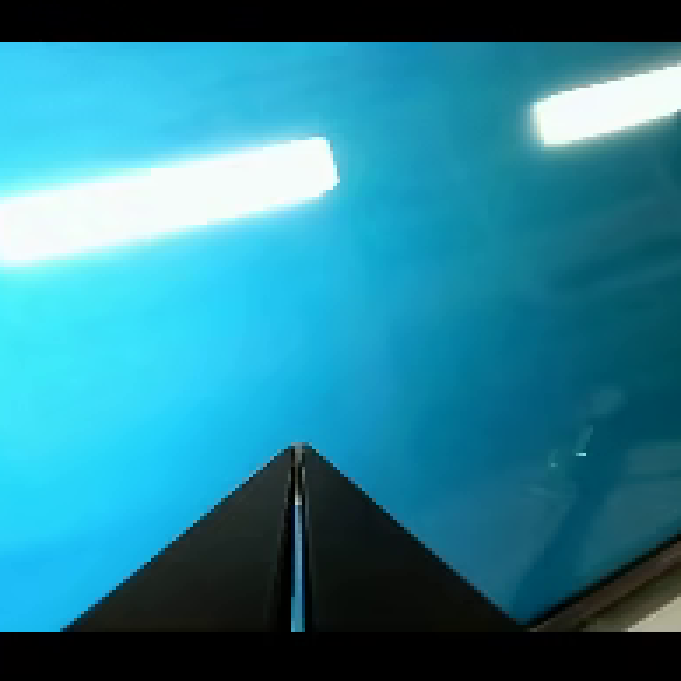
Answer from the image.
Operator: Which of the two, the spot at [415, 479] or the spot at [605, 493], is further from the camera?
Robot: spot at [605, 493]
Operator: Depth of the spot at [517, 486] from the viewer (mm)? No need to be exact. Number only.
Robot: 526
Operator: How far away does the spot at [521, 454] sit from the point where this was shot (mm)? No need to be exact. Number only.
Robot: 523
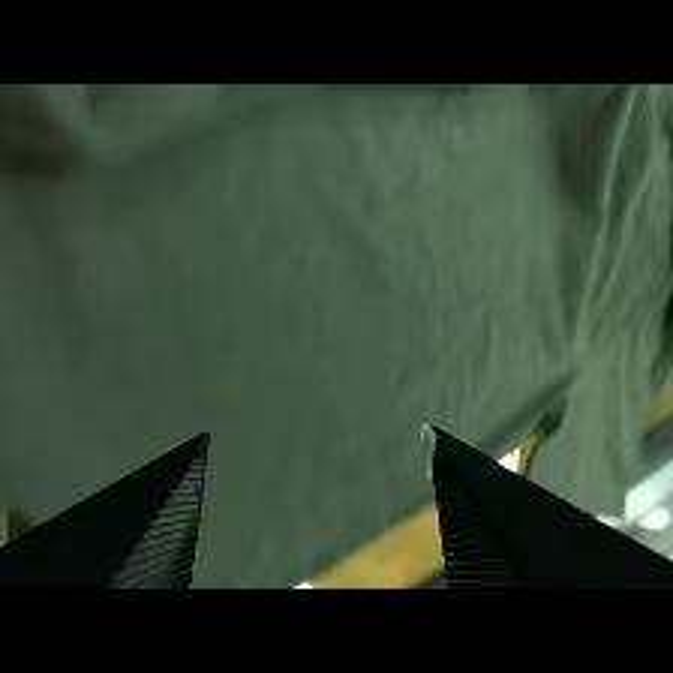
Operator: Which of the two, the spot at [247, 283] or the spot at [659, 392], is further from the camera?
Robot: spot at [659, 392]
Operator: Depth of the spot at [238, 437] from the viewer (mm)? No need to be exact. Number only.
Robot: 368
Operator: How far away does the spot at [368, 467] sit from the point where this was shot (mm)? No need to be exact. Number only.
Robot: 431
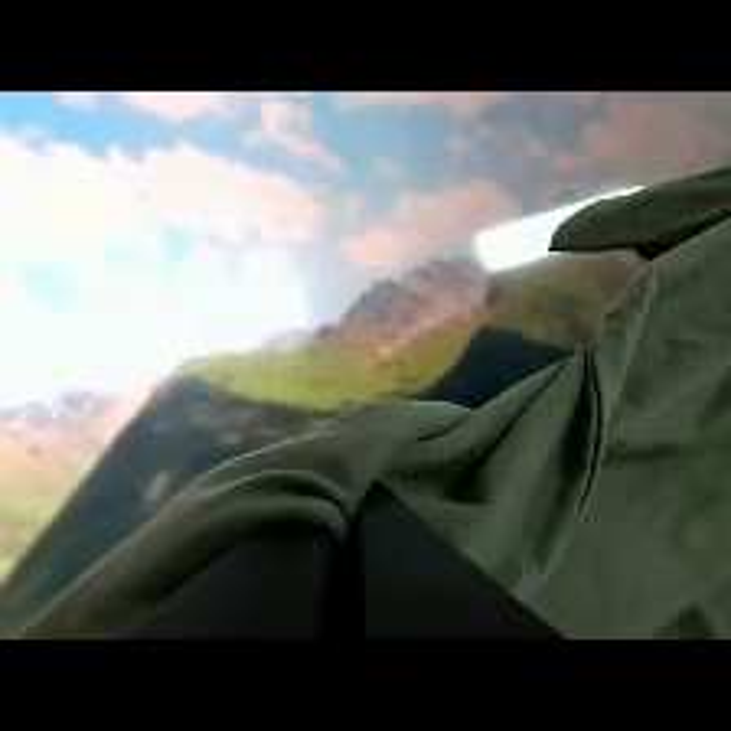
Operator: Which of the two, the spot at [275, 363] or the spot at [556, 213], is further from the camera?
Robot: spot at [556, 213]
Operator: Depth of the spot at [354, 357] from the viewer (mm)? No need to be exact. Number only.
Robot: 523
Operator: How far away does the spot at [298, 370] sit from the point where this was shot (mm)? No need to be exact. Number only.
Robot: 497
